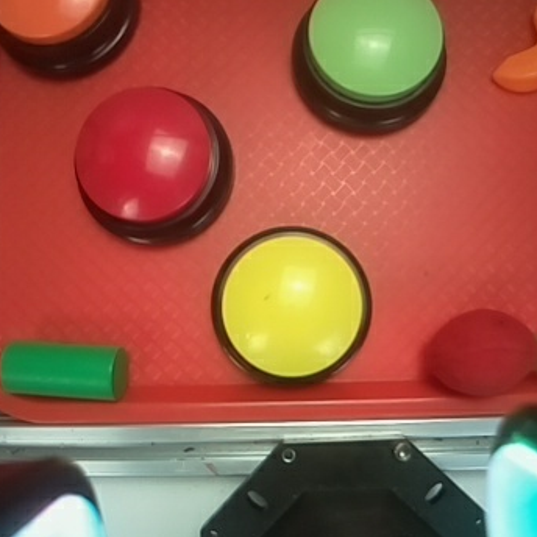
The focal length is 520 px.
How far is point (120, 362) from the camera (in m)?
0.272
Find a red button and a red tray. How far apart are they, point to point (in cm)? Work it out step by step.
Red button: pixel (144, 144), depth ≈ 25.2 cm
Red tray: pixel (525, 206), depth ≈ 29.4 cm
Offset across the image ≈ 20.8 cm
Depth offset = 29.4 - 25.2 = 4.2 cm
Straight-line distance = sqrt(offset across the image^2 + depth offset^2) = sqrt(20.8^2 + 4.2^2) = 21.2 cm
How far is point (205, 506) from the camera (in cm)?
28.2
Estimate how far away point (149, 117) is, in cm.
25.4
